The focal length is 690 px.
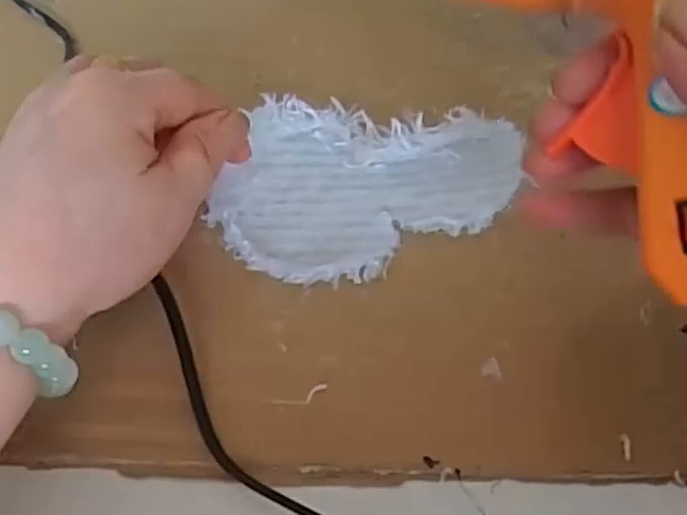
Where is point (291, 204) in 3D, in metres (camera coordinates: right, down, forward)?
(-0.022, -0.023, 0.295)

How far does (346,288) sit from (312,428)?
0.183ft

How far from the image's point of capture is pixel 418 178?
0.977 feet

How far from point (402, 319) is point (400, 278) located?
0.018 meters

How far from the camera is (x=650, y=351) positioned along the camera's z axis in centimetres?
26.1

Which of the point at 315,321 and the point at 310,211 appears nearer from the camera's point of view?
the point at 315,321

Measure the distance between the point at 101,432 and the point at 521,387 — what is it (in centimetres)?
15.1

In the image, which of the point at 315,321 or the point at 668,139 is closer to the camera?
the point at 668,139

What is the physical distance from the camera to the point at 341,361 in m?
0.257

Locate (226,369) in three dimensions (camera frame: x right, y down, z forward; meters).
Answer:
(-0.043, 0.041, 0.255)

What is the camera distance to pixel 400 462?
24.0 cm

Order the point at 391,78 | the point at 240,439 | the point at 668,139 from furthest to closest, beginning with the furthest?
the point at 391,78
the point at 240,439
the point at 668,139

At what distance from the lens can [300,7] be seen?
15.42 inches

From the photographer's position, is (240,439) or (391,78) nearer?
(240,439)

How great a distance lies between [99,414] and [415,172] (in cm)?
15.9

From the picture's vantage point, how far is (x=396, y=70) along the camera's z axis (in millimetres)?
348

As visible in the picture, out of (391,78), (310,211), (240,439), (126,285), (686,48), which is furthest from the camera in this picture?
(391,78)

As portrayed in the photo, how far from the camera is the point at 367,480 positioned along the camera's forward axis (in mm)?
239

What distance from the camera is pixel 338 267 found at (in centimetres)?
27.1

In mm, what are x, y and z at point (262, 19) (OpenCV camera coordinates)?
(-45, -132, 385)

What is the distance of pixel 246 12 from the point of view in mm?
390

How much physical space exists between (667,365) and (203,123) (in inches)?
7.62

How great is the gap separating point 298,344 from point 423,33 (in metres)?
0.191
